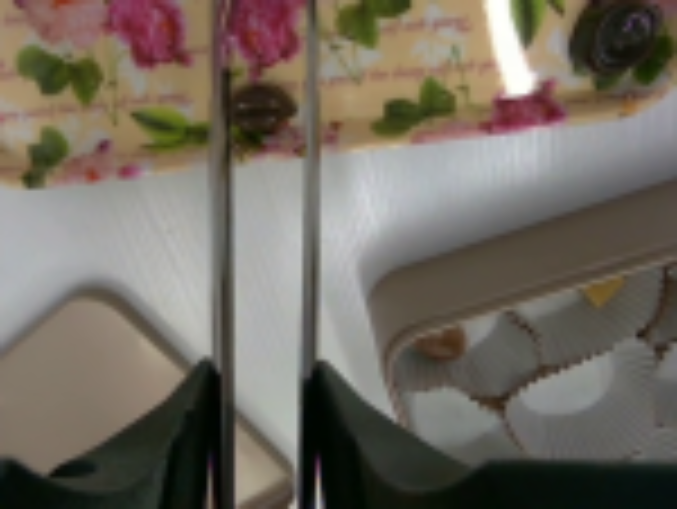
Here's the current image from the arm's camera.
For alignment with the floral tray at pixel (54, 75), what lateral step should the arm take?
Something like 90 mm to the left.
